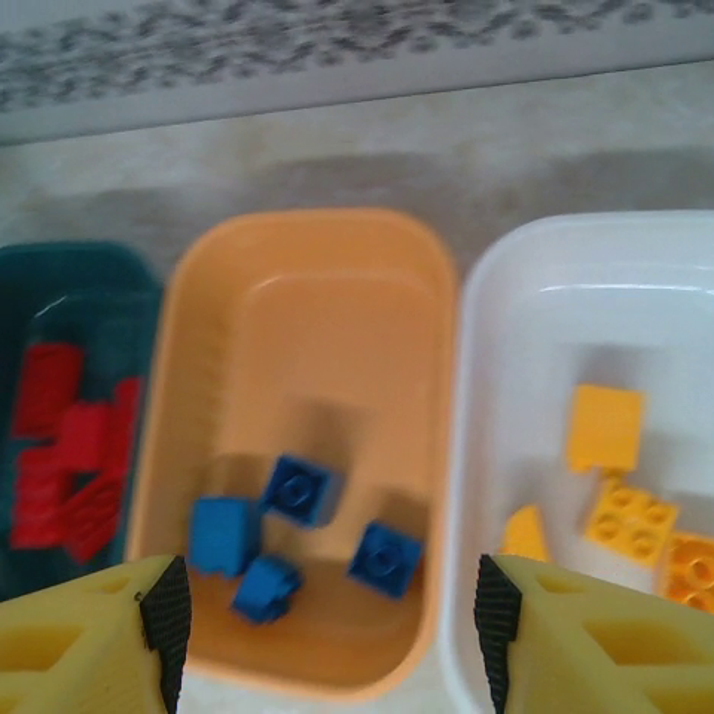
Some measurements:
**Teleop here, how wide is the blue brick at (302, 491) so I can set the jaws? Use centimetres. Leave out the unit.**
3.9

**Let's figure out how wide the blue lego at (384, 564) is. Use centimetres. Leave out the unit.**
3.1

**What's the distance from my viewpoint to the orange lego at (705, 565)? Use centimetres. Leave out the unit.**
27.2

